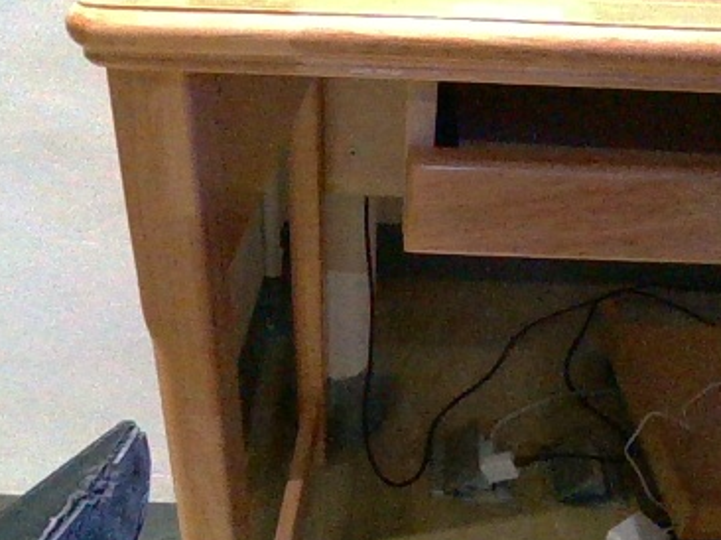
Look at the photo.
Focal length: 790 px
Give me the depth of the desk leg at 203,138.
37.0 centimeters

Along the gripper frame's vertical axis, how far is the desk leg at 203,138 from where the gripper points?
down: 5.3 centimeters

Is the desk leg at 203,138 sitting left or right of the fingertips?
left

